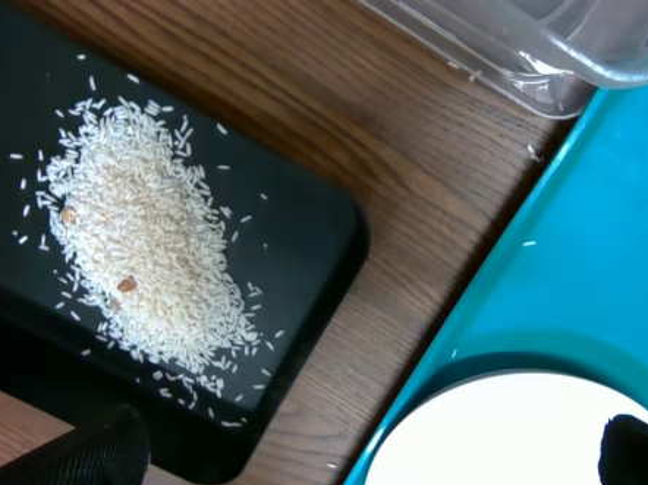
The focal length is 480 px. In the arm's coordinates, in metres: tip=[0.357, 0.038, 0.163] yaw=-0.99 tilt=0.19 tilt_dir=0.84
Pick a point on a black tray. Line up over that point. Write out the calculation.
Black tray: at (302, 236)
Going straight down, the gripper lands at: (388, 243)
Gap right in the picture ≈ -0.047 m
Gap up in the picture ≈ 0.002 m
Picture right, in the arm's axes = (cos(yaw), sin(yaw)) = (cos(-0.99), sin(-0.99)) = (0.549, -0.836)
Picture up, in the arm's axes = (-sin(yaw), cos(yaw)) = (0.836, 0.549)
Move = gap right × picture right + gap up × picture up = -0.047 × (0.549, -0.836) + 0.002 × (0.836, 0.549) = (-0.024, 0.040) m
Goal = tip + move = (0.357, 0.038) + (-0.024, 0.040) = (0.333, 0.078) m
Length of the move = √((-0.024)² + 0.040²) = 0.047 m
Lined up already (within 0.02 m)? 0.047 ≥ 0.02, so no
